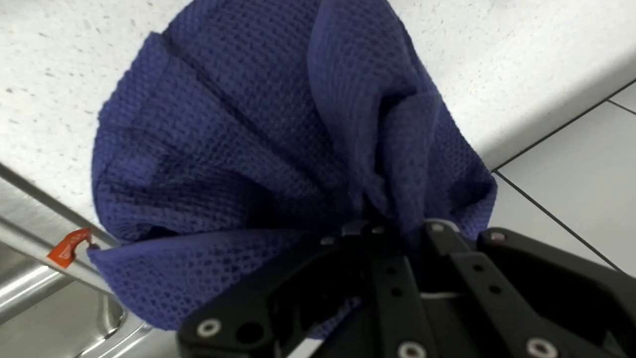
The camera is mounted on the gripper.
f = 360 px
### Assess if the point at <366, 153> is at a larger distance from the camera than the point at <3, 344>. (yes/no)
no

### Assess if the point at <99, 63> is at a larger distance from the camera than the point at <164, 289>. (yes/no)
yes

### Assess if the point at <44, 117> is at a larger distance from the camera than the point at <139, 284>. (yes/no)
yes

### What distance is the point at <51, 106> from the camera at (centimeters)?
20.8

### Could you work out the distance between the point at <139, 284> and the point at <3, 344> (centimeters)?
35.4

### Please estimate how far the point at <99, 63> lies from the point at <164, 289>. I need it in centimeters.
14.2

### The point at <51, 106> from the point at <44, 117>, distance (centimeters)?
0.8

